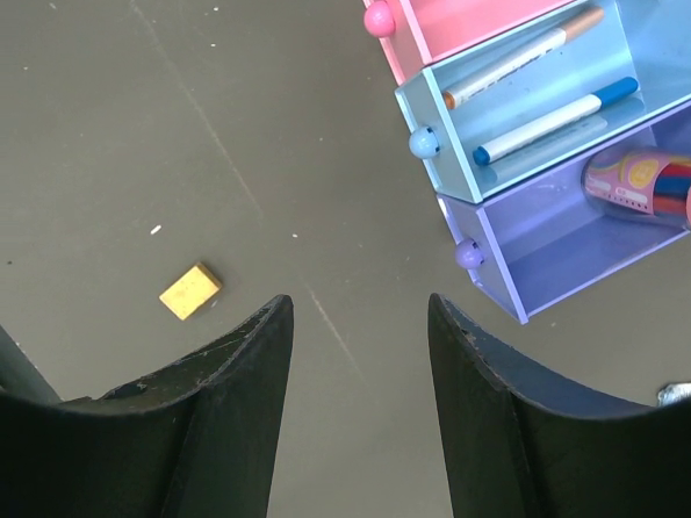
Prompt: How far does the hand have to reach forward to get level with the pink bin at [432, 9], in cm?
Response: 22.1 cm

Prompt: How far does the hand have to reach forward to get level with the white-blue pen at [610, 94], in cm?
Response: 19.3 cm

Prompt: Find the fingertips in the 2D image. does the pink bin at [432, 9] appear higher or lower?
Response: Higher

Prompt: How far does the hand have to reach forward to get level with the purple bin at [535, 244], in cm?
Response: 13.0 cm

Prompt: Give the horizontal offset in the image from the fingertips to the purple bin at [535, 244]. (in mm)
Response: 123 mm right

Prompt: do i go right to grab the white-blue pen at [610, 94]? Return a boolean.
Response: True

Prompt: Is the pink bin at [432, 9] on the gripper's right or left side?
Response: Right

